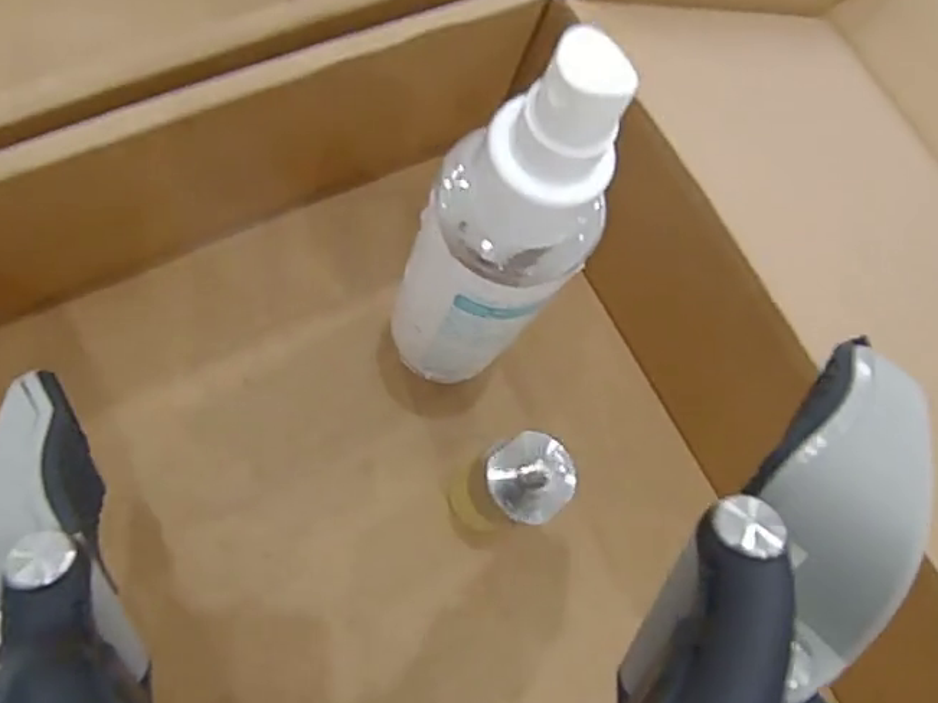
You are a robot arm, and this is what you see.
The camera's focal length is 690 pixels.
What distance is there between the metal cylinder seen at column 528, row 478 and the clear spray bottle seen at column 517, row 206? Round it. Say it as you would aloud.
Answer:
Eight centimetres
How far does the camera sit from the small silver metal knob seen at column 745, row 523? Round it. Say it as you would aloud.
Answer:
Nine centimetres
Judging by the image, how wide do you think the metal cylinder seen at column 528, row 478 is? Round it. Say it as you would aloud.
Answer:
Two centimetres
